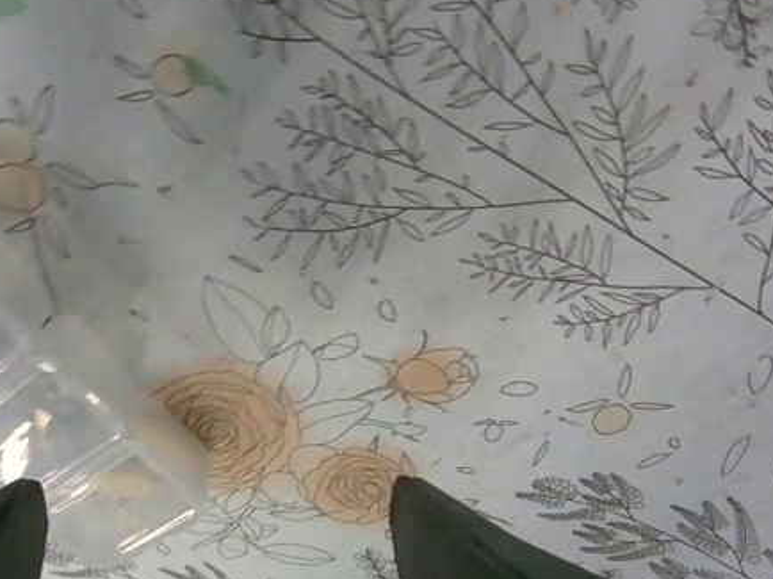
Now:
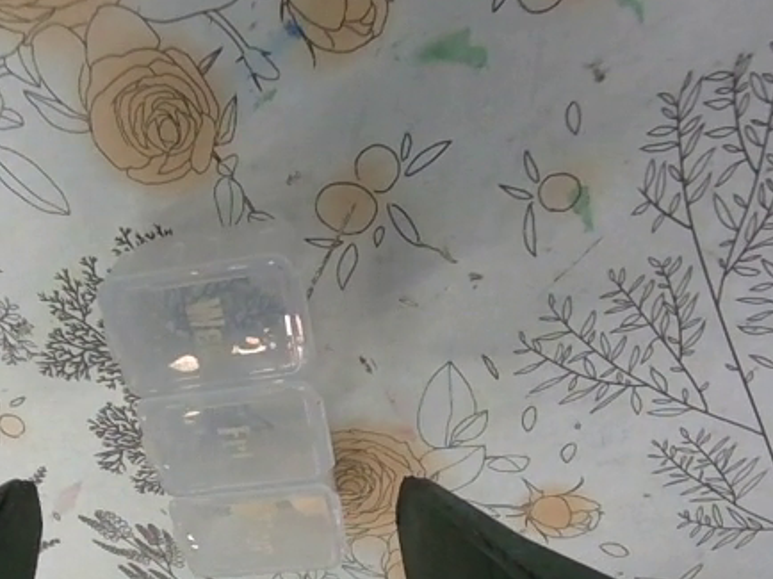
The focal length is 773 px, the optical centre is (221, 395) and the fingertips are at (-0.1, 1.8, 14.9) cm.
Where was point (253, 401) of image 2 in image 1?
[8, 396]
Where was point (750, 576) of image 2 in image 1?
[695, 354]
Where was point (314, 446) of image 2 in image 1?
[90, 410]
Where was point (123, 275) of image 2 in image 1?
out of view
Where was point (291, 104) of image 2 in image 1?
out of view
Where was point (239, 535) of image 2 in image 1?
[101, 518]
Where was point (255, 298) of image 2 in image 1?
out of view
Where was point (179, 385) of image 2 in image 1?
out of view
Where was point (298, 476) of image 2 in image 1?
[100, 444]
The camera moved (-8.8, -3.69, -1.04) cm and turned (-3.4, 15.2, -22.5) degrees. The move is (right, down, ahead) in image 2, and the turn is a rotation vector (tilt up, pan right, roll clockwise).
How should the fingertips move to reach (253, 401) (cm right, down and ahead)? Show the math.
Match in image 1: (8, 396)
Lens distortion: small
Corrected for the turn = (8, 396) rotated by (3.4, -15.2, 22.5) degrees = (-204, 213)
Parallax in x = -204 − 253 = -457 px
Pixels from centre = -204 − 221 = -425 px
Depth = (focal length × move right − pixels from centre × move ahead) ÷ parallax = (773 × (-8.8) − (-425) × (-1.04)) ÷ (-457) = (-6802.4 − 442) ÷ (-457) = -7244.4 ÷ (-457) = 15.9 cm
Right of the camera = (x − centre x) × depth ÷ focal length = (253 − 221) × 15.9 ÷ 773 = 0.7 cm
Down from the camera = (y − centre y) × depth ÷ focal length = (401 − 395) × 15.9 ÷ 773 = 0.1 cm
Offset = (right, down, depth) − fingertips = (0.7, 0.1, 15.9) − (-0.1, 1.8, 14.9) = (0.8, -1.7, 1.0) cm
Between the fingers? no
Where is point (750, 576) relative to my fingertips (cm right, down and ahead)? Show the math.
Match in image 1: (695, 354)
Lens distortion: small
Corrected for the turn = (695, 354) rotated by (3.4, -15.2, 22.5) degrees = (442, 443)
Parallax in x = 442 − 750 = -308 px
Pixels from centre = 442 − 221 = 221 px
Depth = (focal length × move right − pixels from centre × move ahead) ÷ parallax = (773 × (-8.8) − 221 × (-1.04)) ÷ (-308) = (-6802.4 − (-229.84)) ÷ (-308) = -6572.56 ÷ (-308) = 21.3 cm
Right of the camera ≈ 14.8 cm
Down from the camera ≈ 5.1 cm
Offset = (right, down, depth) − fingertips = (14.8, 5.1, 21.3) − (-0.1, 1.8, 14.9) = (14.9, 3.3, 6.4) cm
Between the fingers? no
